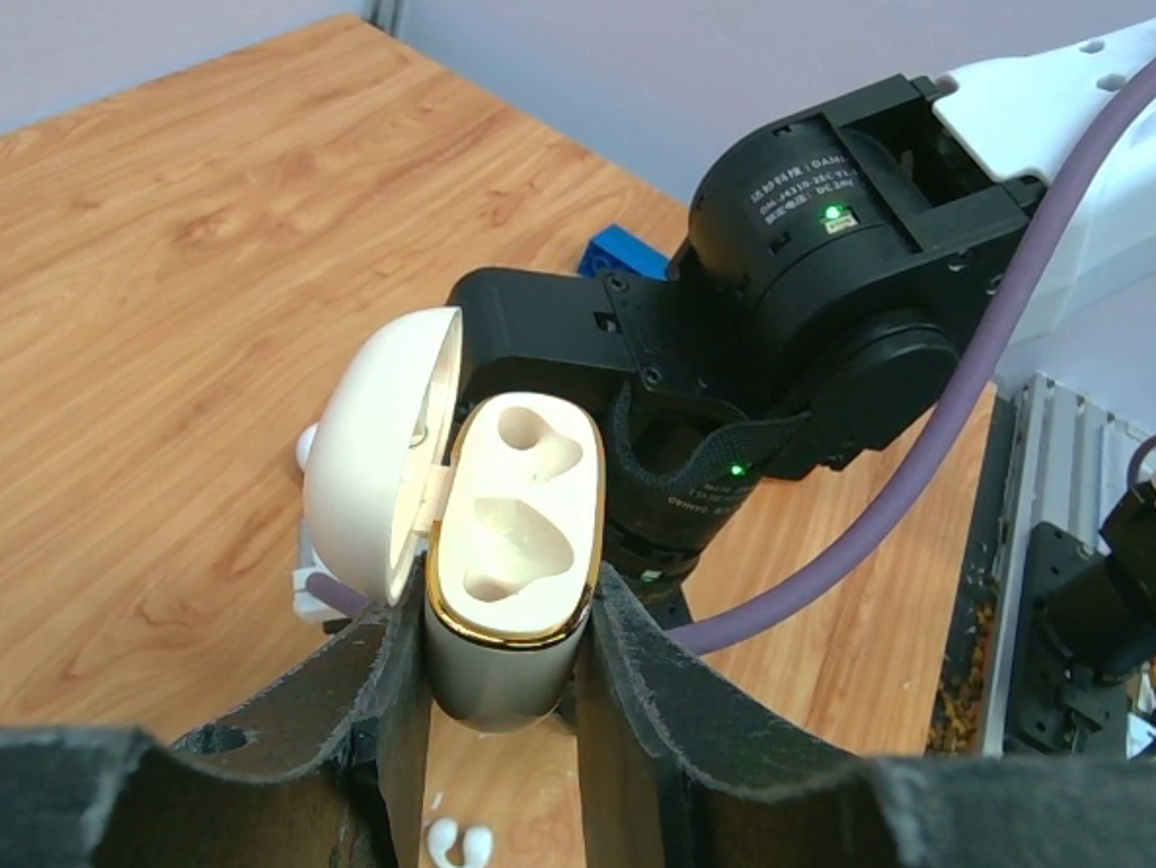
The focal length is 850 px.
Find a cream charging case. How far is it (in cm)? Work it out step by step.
Pixel: (503, 508)
Endpoints: (327, 408), (585, 619)
Span in the image = sqrt((585 - 327)^2 + (619 - 408)^2) = 333 px
Actual span ≈ 4.2 cm
Distance from the camera = focal length * actual span / span in the image = 850 * 4.2 / 333 = 10.7 cm
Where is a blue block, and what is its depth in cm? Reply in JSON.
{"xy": [630, 248], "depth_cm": 64.1}
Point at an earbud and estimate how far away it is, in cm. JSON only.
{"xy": [441, 837], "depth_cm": 36.0}
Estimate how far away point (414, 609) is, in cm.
11.5
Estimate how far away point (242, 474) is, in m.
0.46
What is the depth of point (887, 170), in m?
0.21
